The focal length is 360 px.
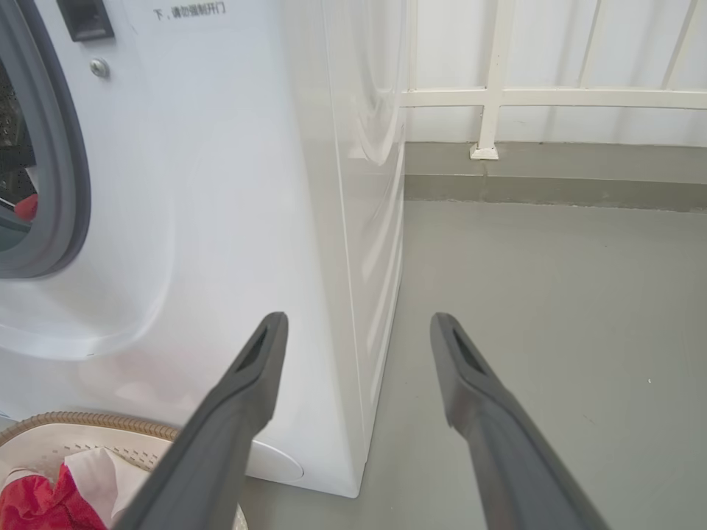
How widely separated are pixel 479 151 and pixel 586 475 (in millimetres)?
864

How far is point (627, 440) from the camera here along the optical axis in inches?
17.60

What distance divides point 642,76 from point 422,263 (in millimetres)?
780

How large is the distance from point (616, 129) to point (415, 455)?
1.125 metres

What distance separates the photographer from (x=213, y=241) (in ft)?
0.648

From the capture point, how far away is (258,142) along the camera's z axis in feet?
0.523

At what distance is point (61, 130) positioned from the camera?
0.646 feet

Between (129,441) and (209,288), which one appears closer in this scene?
(209,288)

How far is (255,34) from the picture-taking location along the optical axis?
136 mm

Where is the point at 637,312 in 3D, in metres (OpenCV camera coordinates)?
(0.504, 0.084, 0.632)

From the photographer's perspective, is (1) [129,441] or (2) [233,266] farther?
(1) [129,441]

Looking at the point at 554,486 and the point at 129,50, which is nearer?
the point at 554,486

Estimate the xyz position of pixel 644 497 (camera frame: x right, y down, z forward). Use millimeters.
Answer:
(339, 269, 389)

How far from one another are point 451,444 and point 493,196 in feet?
2.351

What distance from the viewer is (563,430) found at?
1.520ft

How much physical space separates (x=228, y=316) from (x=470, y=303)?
54.1 cm

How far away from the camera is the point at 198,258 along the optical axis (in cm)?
20.7

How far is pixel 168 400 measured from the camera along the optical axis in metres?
0.325

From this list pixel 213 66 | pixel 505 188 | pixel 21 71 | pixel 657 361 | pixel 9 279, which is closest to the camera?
pixel 213 66

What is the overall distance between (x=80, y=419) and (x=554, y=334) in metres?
0.678

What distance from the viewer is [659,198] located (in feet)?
2.923

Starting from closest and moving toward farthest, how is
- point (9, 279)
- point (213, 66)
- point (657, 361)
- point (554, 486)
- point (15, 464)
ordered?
point (554, 486) < point (213, 66) < point (9, 279) < point (15, 464) < point (657, 361)

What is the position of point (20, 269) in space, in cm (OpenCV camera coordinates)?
(-26.9, 0.3, 28.0)
